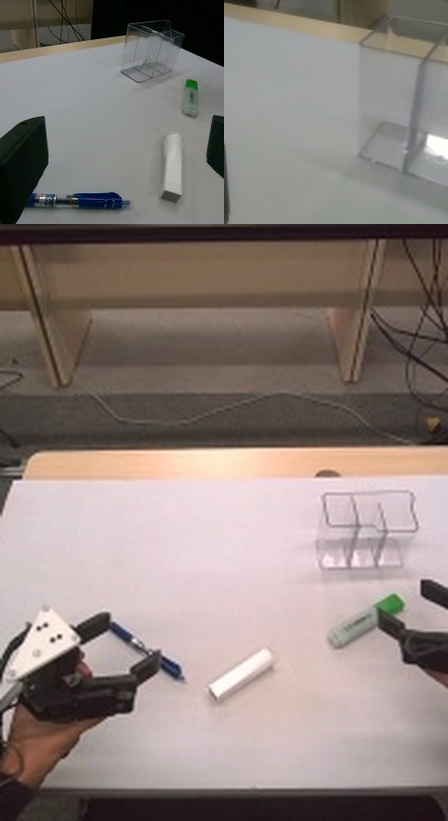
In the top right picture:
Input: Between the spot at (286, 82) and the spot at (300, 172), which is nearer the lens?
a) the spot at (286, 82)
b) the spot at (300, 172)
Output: b) the spot at (300, 172)
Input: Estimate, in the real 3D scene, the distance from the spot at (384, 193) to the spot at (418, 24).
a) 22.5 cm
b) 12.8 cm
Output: b) 12.8 cm
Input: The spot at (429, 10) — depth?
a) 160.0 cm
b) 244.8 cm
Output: b) 244.8 cm
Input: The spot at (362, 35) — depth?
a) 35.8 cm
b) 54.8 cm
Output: b) 54.8 cm
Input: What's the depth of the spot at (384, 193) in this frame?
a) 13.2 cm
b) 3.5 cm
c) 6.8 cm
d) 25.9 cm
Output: d) 25.9 cm
